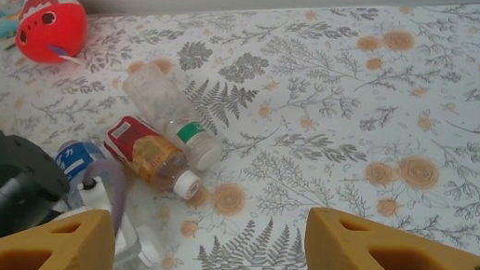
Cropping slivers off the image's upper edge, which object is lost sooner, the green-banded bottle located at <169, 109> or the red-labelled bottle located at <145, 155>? The green-banded bottle
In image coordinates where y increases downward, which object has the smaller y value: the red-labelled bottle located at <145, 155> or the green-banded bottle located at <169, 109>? The green-banded bottle
